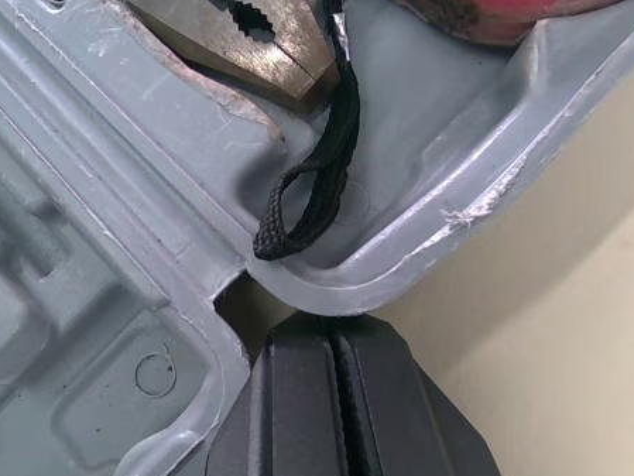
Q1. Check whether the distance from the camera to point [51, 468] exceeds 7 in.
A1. no

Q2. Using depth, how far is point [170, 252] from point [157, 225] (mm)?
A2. 5 mm

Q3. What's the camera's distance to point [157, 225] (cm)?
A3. 8.8 cm

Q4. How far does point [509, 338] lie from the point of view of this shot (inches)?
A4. 3.9 in

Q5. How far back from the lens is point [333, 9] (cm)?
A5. 10.3 cm

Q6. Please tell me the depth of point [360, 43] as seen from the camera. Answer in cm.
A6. 10.4 cm

